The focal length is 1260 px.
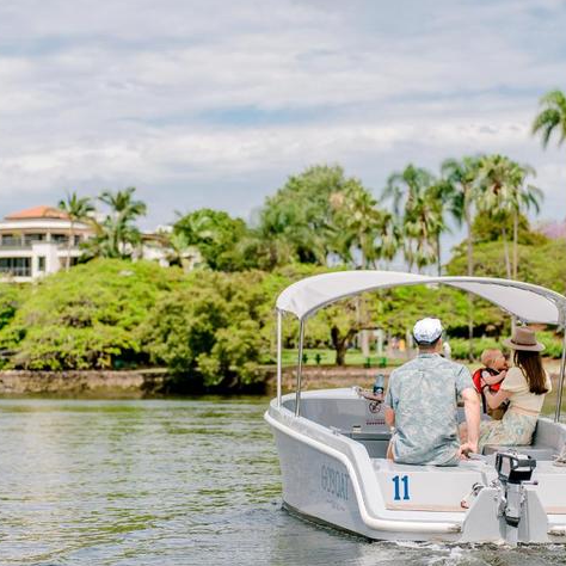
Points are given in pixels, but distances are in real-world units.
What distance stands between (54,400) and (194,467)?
33.1 metres

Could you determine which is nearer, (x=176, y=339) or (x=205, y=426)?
(x=205, y=426)

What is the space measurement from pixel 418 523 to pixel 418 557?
32cm

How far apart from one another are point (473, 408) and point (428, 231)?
212 feet

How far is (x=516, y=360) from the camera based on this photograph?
12.4 meters

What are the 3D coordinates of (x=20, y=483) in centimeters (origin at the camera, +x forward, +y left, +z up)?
(1886, 390, -298)

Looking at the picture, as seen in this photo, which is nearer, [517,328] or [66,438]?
[517,328]

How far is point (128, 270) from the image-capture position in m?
72.4

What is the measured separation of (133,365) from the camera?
228 ft

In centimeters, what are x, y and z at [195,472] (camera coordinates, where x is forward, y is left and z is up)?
(2011, 139, -301)

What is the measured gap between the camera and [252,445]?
25.5 meters

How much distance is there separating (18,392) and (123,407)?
770 inches

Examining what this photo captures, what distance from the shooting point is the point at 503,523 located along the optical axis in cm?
1035

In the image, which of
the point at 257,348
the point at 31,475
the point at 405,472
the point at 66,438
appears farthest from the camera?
the point at 257,348

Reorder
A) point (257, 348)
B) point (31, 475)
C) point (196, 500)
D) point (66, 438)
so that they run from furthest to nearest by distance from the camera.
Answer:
point (257, 348), point (66, 438), point (31, 475), point (196, 500)

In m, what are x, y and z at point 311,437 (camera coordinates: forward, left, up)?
(12.52, -0.28, -1.53)

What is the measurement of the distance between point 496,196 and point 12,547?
61924 millimetres

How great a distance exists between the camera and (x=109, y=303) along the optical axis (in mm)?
68015

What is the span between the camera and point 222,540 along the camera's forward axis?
1254 centimetres

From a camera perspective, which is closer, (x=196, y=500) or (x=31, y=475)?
(x=196, y=500)

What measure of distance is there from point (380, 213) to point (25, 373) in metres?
24.0

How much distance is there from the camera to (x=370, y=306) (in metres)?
65.8

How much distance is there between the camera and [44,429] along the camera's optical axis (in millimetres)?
31961
